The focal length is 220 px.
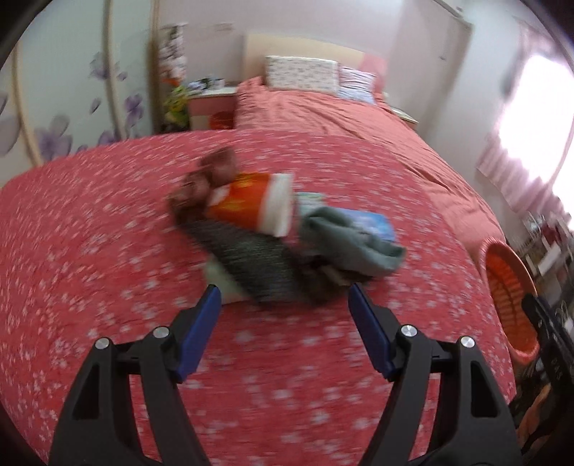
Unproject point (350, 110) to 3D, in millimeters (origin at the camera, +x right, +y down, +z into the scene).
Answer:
(498, -959, 1472)

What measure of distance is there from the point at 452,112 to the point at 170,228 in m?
3.234

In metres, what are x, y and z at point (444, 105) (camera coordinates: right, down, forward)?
(2.112, -1.728, 1.994)

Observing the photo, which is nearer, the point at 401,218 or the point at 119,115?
the point at 401,218

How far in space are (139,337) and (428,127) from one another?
3.473 m

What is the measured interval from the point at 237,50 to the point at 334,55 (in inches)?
35.79

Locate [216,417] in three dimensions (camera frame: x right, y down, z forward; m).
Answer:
(-0.051, 0.133, 0.113)

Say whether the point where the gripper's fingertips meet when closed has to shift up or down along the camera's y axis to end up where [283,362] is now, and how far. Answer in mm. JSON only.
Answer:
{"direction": "down", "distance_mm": 64}

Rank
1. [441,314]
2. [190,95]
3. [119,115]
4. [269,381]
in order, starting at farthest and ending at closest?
[190,95] → [119,115] → [441,314] → [269,381]

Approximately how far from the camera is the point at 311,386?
140mm

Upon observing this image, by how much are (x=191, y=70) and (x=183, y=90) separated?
0.803 feet

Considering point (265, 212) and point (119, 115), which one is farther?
point (119, 115)

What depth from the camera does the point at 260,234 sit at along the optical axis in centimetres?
20.1

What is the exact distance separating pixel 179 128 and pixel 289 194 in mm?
2120

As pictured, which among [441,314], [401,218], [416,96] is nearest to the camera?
[441,314]

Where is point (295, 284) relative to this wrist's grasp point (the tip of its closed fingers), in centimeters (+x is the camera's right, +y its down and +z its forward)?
(0.8, 0.6, 4.7)

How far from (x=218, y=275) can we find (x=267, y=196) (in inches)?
3.42

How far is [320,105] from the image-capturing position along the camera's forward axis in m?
1.435

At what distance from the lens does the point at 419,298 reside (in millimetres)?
203

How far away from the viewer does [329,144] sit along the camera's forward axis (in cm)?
40.3

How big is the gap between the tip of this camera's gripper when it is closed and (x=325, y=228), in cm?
7.3

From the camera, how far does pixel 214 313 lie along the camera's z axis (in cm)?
10.1

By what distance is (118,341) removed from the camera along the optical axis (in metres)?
0.131

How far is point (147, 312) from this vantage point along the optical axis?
0.156 metres

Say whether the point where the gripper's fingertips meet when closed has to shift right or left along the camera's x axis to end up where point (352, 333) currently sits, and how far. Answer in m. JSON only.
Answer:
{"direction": "right", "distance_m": 0.058}

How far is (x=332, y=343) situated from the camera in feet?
0.542

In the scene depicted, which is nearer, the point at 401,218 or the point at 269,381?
the point at 269,381
